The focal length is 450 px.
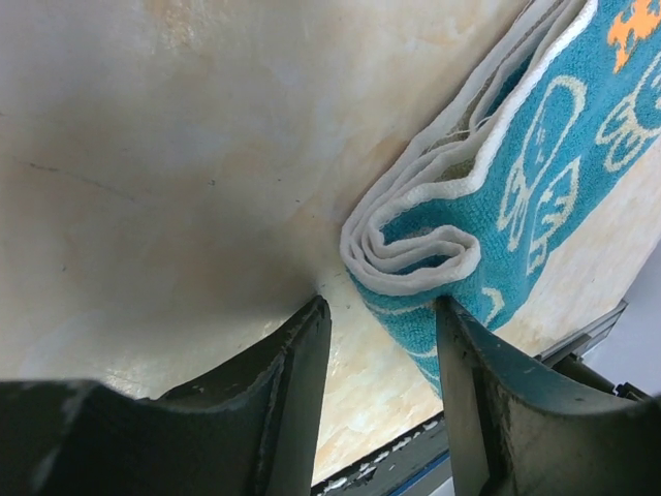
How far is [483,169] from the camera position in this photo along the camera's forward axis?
0.12 m

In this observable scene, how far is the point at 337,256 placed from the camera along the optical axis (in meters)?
0.14

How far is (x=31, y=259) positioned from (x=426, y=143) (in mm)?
101

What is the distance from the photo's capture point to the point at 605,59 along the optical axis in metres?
0.15

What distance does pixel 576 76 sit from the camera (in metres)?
0.15

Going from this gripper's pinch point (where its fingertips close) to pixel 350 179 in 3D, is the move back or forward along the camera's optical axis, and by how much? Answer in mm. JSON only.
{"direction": "back", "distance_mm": 18}

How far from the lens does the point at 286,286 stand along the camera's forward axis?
0.448ft

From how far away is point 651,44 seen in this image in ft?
0.54

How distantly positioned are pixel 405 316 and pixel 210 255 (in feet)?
0.21

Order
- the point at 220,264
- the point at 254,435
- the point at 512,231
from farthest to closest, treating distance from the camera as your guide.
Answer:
the point at 512,231 → the point at 220,264 → the point at 254,435

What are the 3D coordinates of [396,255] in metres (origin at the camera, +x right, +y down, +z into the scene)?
(0.019, 0.002, 0.129)

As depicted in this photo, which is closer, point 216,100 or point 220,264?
point 216,100

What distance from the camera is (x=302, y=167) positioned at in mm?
117

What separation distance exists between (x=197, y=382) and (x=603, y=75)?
6.79 inches

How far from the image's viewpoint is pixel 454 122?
0.13 m

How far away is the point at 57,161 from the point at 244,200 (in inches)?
1.54

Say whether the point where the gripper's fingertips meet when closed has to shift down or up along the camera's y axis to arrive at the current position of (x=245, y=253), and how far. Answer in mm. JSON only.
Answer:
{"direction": "up", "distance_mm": 18}

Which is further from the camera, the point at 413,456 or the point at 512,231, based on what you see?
the point at 413,456

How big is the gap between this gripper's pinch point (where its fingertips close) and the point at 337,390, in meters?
0.06

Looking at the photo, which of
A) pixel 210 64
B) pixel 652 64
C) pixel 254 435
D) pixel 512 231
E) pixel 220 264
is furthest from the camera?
pixel 652 64

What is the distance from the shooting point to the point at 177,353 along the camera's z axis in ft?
0.40

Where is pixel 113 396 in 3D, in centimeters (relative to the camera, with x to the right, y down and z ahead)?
(-1.7, 1.2, 3.7)

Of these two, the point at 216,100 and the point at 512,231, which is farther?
the point at 512,231

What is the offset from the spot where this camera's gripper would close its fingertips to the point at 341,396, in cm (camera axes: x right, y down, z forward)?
(-1.2, 4.6, 4.9)

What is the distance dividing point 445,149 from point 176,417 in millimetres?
106

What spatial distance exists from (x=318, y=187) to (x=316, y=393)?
5.5 centimetres

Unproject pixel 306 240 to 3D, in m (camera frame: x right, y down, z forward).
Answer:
(-0.007, -0.002, 0.131)
